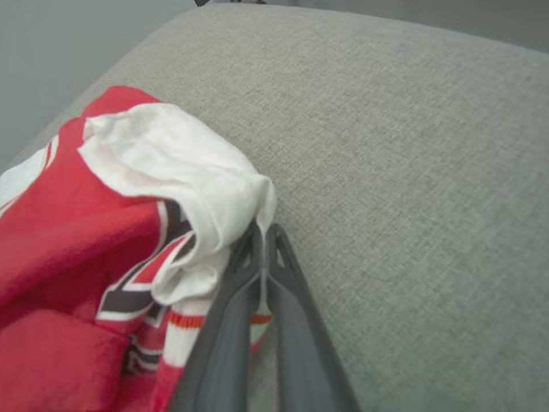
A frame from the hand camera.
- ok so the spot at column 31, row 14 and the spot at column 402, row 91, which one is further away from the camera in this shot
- The spot at column 31, row 14
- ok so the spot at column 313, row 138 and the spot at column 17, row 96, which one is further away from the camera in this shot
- The spot at column 17, row 96
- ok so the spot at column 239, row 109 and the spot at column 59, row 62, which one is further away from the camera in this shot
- The spot at column 59, row 62
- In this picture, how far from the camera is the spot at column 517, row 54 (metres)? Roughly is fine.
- 0.15 m
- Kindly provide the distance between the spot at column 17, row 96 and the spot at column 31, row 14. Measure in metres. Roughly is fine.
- 0.14 m
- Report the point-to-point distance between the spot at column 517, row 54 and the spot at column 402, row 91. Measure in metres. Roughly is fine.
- 0.06 m
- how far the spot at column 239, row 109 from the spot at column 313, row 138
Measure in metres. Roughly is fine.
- 0.07 m
